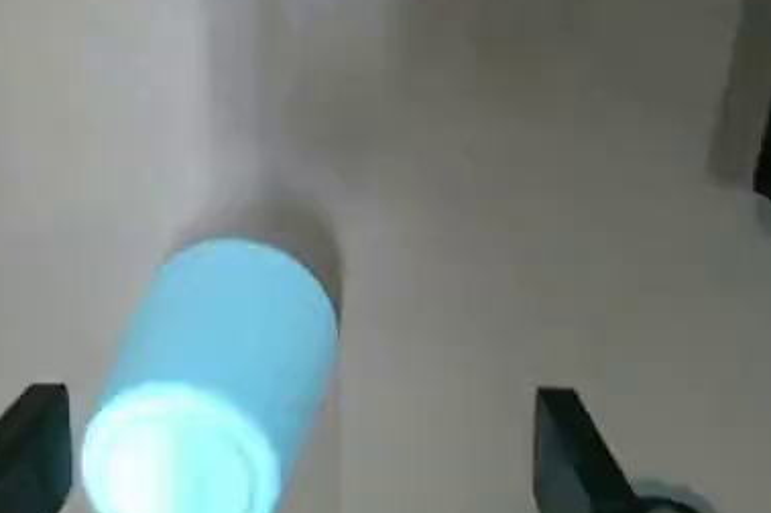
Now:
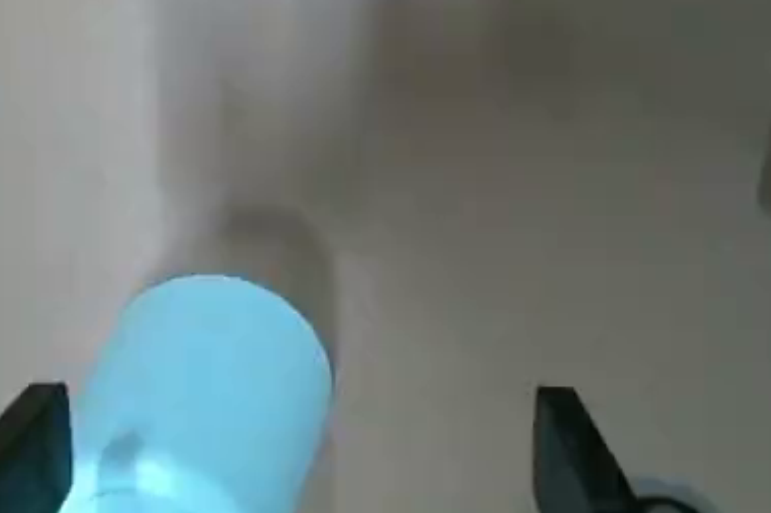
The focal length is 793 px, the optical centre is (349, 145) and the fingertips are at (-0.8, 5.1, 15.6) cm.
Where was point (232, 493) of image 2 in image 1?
[255, 418]
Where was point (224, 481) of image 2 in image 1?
[248, 409]
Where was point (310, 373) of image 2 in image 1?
[319, 324]
